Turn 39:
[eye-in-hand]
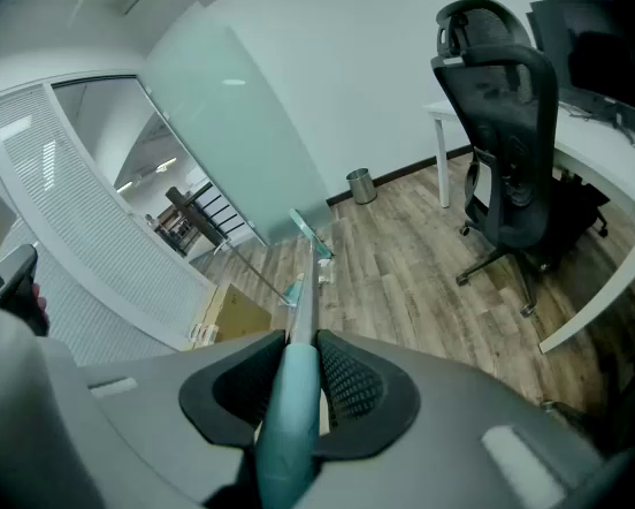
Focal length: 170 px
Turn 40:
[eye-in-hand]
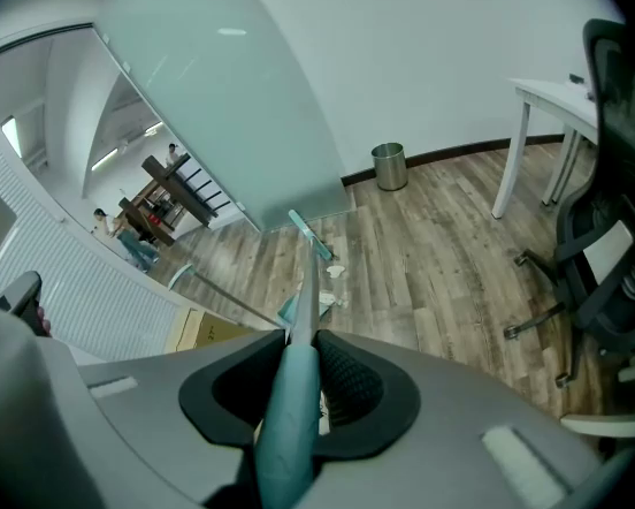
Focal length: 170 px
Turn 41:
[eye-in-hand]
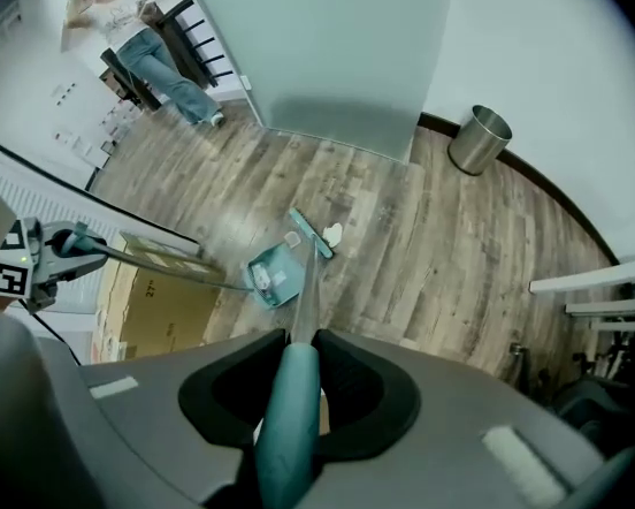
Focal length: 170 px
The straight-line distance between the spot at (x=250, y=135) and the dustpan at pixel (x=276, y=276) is 37.6 inches.
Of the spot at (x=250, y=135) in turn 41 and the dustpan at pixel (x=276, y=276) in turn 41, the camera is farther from the spot at (x=250, y=135) in turn 41.
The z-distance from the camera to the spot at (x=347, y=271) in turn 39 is 48.5 inches.
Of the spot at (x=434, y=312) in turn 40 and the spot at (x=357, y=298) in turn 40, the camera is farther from the spot at (x=357, y=298) in turn 40.
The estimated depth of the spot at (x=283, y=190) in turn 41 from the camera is 32.7 inches.
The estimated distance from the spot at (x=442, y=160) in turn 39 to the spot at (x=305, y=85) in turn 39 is 50.0 inches.
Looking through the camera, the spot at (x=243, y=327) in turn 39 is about 37.6 inches away.
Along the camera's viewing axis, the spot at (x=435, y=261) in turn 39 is 37.9 inches out.
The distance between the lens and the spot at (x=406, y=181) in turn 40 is 47.6 inches.
